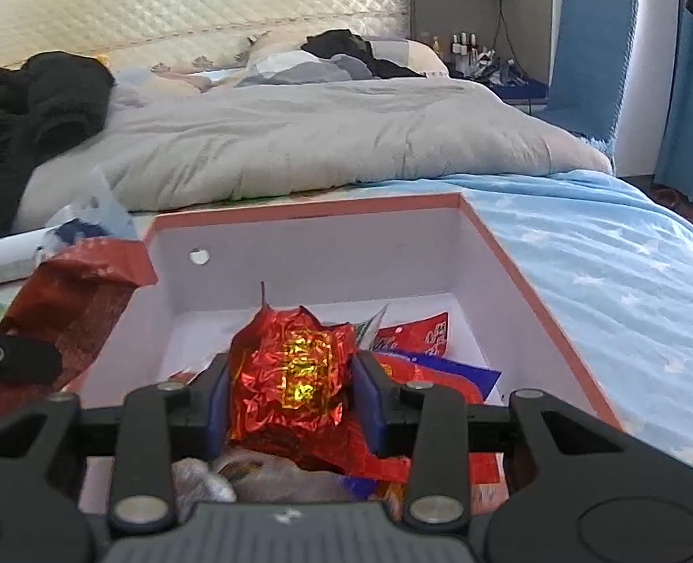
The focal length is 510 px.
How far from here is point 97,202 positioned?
626 millimetres

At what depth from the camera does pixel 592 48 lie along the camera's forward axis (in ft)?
4.576

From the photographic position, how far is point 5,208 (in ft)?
2.074

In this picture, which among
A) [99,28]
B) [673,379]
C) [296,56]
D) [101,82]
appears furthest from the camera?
[99,28]

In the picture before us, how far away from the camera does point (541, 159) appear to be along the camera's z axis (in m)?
0.767

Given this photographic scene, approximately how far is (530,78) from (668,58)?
2.358 feet

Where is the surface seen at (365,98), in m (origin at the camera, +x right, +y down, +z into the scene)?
(0.044, -0.376, 0.995)

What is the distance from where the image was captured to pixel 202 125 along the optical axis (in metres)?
0.806

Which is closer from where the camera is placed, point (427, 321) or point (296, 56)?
point (427, 321)

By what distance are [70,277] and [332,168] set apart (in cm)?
58.3

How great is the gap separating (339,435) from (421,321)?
0.336 meters

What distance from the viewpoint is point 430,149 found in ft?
2.519

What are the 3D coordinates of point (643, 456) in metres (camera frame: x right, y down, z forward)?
(0.047, 0.028, 0.066)

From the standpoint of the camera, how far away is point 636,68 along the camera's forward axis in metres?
1.696

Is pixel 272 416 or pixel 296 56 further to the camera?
pixel 296 56

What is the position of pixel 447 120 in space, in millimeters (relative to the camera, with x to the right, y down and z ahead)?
(180, -275, 830)

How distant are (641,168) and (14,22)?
2.756m

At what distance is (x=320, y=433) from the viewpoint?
0.124m

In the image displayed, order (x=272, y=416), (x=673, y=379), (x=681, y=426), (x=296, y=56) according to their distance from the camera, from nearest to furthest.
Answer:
1. (x=272, y=416)
2. (x=681, y=426)
3. (x=673, y=379)
4. (x=296, y=56)

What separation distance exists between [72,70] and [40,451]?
91.4 cm

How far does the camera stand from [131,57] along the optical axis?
5.412ft

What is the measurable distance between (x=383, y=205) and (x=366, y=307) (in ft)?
0.355

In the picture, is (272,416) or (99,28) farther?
(99,28)
